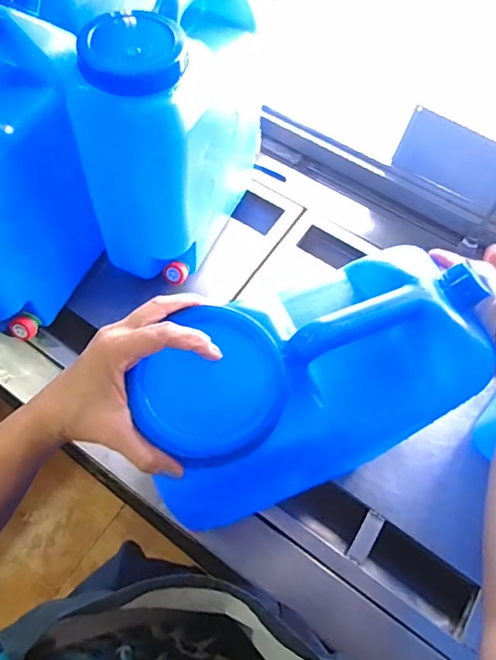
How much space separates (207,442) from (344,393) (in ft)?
0.542

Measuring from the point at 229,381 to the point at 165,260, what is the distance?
477 millimetres

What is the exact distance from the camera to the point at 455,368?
448mm

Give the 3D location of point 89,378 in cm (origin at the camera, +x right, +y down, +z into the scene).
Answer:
(-11.5, 3.4, 35.1)

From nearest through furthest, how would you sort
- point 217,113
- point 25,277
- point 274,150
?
point 217,113 < point 25,277 < point 274,150

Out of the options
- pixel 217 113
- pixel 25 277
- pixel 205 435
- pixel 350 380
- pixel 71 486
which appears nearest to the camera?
pixel 205 435

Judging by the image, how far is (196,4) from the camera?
0.632 meters

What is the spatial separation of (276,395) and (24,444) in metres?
0.186

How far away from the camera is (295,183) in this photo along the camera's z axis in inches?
39.74

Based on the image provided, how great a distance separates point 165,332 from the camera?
350mm

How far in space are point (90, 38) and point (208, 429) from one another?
0.443 meters

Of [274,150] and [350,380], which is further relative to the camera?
[274,150]

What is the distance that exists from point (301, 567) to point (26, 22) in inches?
33.27

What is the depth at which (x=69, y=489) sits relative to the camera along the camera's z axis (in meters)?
1.377

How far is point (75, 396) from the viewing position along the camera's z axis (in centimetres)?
35.1

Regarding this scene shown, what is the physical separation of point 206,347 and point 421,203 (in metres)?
0.809

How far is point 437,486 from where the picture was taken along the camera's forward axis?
0.784 metres

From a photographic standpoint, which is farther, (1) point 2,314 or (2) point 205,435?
(1) point 2,314

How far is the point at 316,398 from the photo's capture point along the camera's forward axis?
1.337ft

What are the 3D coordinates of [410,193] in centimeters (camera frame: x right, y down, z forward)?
(33.4, -28.6, 102.1)

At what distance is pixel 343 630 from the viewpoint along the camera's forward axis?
0.748 m

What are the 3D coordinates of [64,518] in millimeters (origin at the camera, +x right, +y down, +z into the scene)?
(-507, 514, 1357)

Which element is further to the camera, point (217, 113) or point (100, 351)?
point (217, 113)
